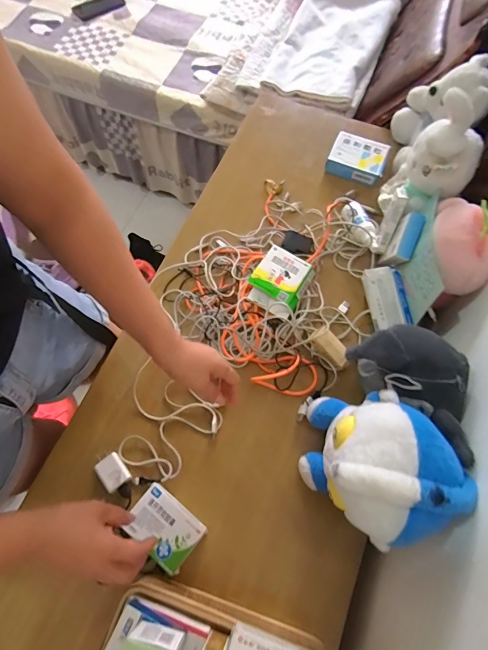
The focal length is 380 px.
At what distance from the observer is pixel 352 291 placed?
2.306 feet

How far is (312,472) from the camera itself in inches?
22.11

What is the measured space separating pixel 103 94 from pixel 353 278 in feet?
3.15

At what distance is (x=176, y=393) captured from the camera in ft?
2.09

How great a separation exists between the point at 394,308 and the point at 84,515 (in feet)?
1.74

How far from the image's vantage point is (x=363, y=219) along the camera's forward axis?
0.72 meters

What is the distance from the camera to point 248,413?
0.64 m

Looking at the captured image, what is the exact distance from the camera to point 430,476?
38.4 cm

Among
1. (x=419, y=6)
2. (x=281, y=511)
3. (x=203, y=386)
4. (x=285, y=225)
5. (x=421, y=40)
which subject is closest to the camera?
(x=203, y=386)

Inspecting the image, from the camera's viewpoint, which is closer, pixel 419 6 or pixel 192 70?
pixel 419 6

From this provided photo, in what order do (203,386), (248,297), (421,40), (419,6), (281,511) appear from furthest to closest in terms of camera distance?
(419,6) > (421,40) > (248,297) > (281,511) > (203,386)

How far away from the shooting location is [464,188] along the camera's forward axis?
26.01 inches

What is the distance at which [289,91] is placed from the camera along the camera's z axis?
0.96 meters

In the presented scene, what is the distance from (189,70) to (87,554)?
1200 millimetres

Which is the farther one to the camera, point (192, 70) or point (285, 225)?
point (192, 70)

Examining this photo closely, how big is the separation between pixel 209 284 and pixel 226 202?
28.3cm

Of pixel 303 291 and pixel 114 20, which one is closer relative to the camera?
pixel 303 291

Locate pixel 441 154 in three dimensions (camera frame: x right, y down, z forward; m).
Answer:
(0.297, -0.256, 0.577)

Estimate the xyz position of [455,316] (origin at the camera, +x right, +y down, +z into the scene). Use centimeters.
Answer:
(34.5, -1.4, 62.6)

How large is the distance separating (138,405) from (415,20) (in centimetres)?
111.1

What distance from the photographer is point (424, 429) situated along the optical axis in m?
0.41

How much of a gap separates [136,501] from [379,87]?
3.332 feet

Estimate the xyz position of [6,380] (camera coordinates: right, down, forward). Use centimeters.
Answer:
(-23.5, 5.5, 38.0)
